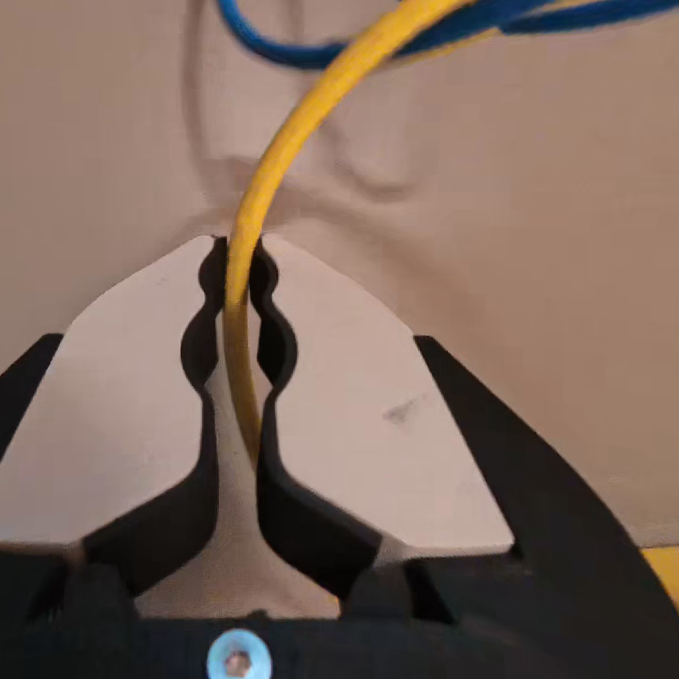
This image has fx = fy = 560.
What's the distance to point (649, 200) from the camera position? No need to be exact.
Estimated at 10 in.
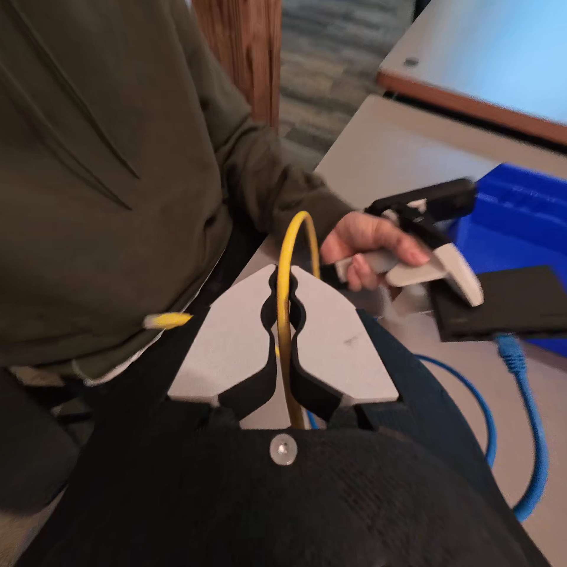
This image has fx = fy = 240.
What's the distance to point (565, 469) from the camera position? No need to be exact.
Estimated at 11 in.
